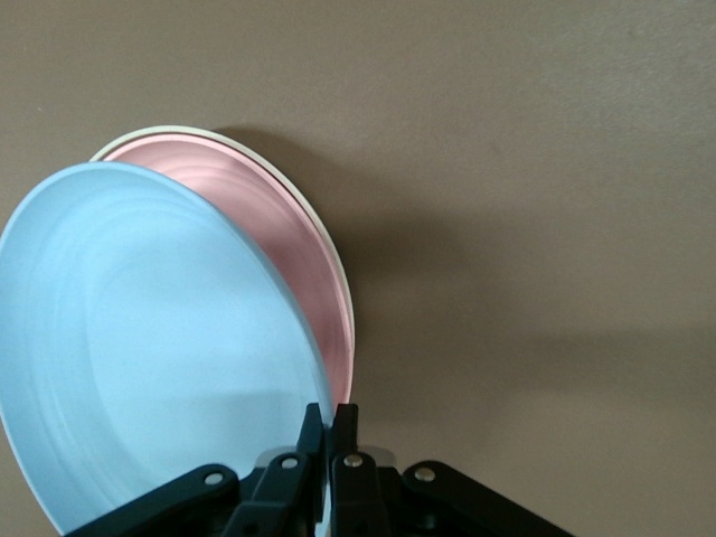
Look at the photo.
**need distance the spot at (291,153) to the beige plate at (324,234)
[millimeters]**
44

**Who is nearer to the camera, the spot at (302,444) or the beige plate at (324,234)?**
spot at (302,444)

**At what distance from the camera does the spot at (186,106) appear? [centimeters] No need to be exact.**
23

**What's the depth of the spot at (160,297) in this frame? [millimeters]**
207

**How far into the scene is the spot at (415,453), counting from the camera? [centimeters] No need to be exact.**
24

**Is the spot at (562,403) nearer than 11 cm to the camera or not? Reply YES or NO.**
NO

